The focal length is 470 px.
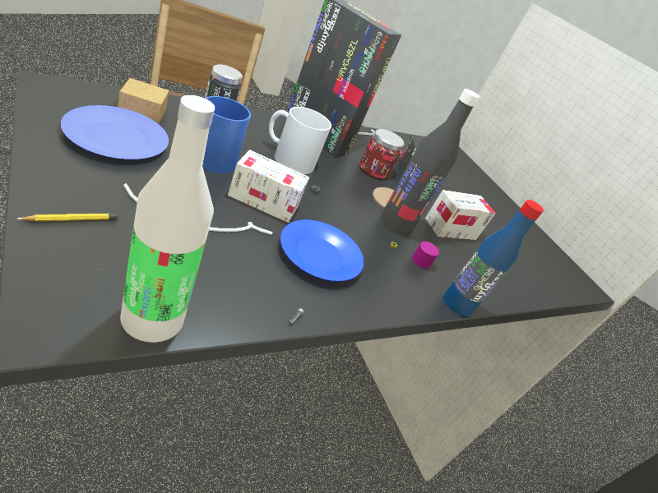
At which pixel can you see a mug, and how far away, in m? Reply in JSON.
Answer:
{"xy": [300, 138], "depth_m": 0.949}

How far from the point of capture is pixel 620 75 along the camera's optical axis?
1078 millimetres

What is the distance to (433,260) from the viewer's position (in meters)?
0.896

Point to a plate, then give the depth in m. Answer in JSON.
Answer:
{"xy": [322, 250], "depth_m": 0.823}

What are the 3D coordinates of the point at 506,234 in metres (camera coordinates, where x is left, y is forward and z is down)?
(-0.284, 0.748, -0.019)

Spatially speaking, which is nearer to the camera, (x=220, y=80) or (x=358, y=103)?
(x=220, y=80)

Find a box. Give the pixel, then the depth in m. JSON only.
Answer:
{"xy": [459, 215], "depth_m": 0.988}

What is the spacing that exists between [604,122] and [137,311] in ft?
3.630

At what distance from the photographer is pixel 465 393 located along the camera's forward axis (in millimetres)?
1473

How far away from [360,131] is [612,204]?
64.7 cm

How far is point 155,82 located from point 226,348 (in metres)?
1.766

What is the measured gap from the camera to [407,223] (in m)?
0.946

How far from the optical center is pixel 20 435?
1285 millimetres

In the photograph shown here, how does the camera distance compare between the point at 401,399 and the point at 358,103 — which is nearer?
the point at 358,103

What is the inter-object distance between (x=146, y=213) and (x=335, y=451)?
4.465ft

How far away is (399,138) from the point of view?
1100mm

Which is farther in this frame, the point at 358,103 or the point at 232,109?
the point at 358,103

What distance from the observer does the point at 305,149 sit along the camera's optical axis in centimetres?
96.5

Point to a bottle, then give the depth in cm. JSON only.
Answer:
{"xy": [169, 232], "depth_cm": 46.3}

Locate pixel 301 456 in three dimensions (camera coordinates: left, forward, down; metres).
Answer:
(0.090, 1.532, 0.689)

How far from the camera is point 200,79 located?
81.61 inches
